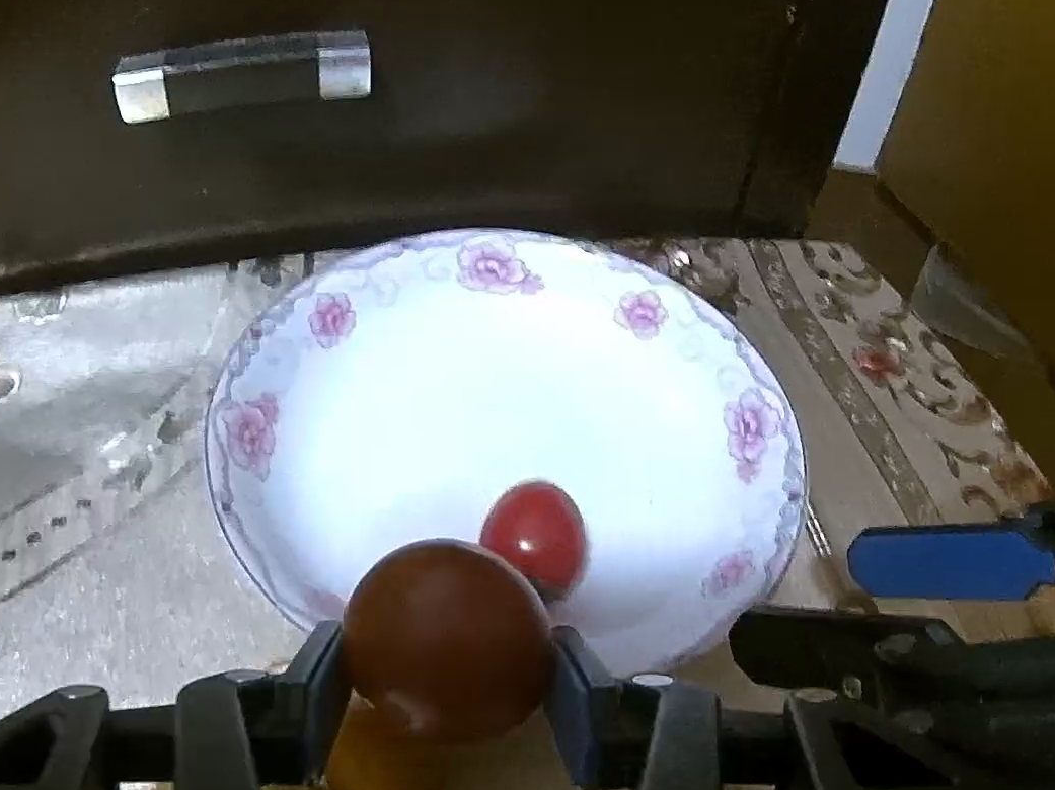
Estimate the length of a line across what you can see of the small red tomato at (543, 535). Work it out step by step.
Physical size ≈ 3.0 cm
Edges: (500, 499), (583, 569)
Size in the image = √((583 - 500)² + (569 - 499)²) = 109 px
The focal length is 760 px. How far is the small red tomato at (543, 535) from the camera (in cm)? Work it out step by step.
Distance = focal length · physical size / size in the image = 760 · 3.0 / 109 = 20.9 cm
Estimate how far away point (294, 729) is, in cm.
10.2
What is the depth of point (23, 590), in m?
0.211
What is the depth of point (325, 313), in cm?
26.1
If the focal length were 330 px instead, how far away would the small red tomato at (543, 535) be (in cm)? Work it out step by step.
Distance = focal length · physical size / size in the image = 330 · 3.0 / 109 = 9.1 cm
